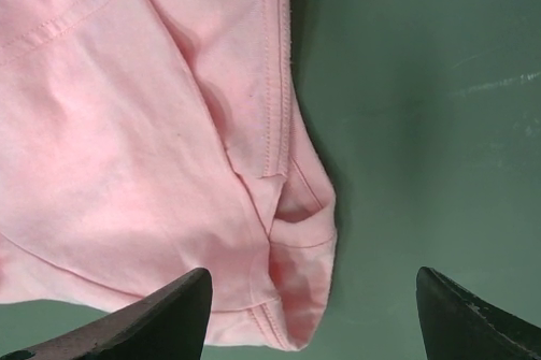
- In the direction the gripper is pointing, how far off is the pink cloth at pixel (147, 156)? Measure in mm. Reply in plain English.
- Looking down the gripper's axis, the fingertips are behind the pink cloth at pixel (147, 156) by 79 millimeters.
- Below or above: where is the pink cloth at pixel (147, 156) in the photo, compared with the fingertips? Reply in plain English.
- In the photo, the pink cloth at pixel (147, 156) is above the fingertips.
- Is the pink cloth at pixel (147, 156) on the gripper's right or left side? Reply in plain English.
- For alignment with the pink cloth at pixel (147, 156), the direction of travel is left.
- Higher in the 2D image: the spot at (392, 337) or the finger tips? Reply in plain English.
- The finger tips are higher in the 2D image.
